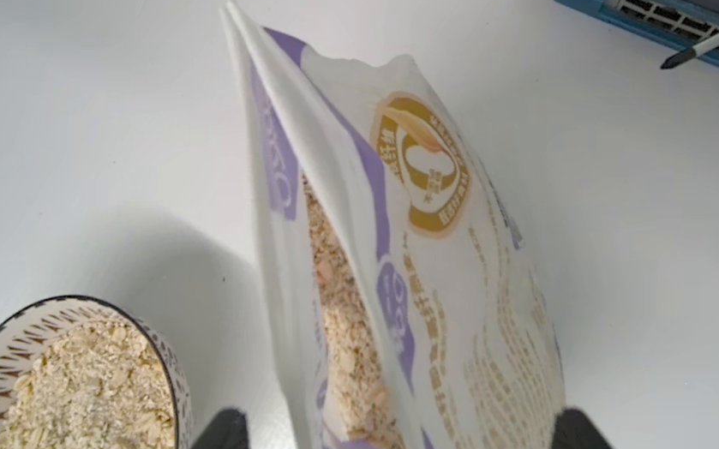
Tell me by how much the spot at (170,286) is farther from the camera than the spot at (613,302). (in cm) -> 5.0
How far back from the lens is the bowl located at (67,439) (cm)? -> 30.4
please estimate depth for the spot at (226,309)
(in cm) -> 33.3
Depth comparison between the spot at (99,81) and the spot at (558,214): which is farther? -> spot at (99,81)
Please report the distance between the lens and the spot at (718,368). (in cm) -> 27.9
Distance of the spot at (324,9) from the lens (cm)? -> 32.9
